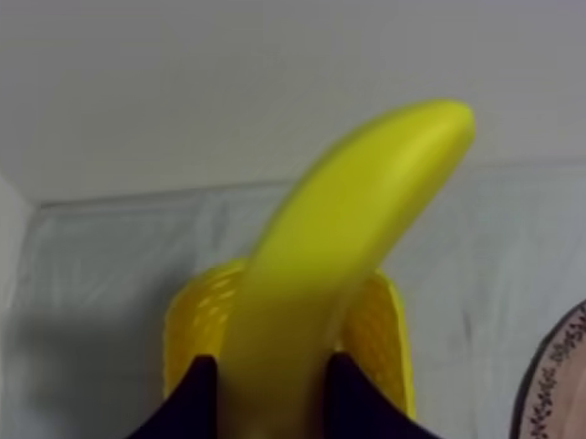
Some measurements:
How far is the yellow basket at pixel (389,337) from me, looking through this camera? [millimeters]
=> 380 mm.
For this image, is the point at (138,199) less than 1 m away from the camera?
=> Yes.
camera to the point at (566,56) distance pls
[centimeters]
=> 39.1 cm.
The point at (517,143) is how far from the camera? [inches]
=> 20.0 in.
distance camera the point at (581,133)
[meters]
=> 0.490 m.
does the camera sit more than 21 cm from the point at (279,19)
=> Yes.
